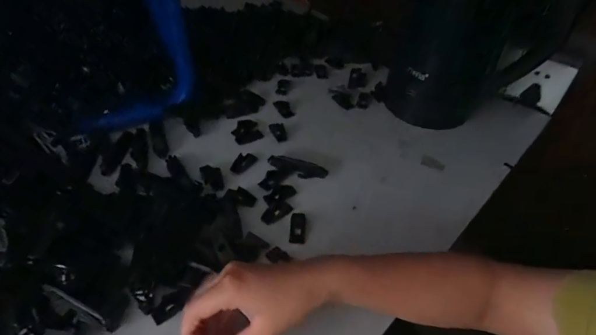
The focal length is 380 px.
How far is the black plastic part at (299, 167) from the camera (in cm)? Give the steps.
Edges: (267, 159), (327, 175)
Physical size ~ 8.3 cm
Size in the image = sqrt((327 - 267)**2 + (175 - 159)**2) = 62 px
Depth = focal length * physical size / size in the image = 380 * 8.3 / 62 = 50.9 cm
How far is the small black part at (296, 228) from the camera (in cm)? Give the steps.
Edges: (299, 212), (296, 243)
Physical size ~ 3.7 cm
Size in the image = sqrt((299 - 296)**2 + (243 - 212)**2) = 31 px
Depth = focal length * physical size / size in the image = 380 * 3.7 / 31 = 45.4 cm
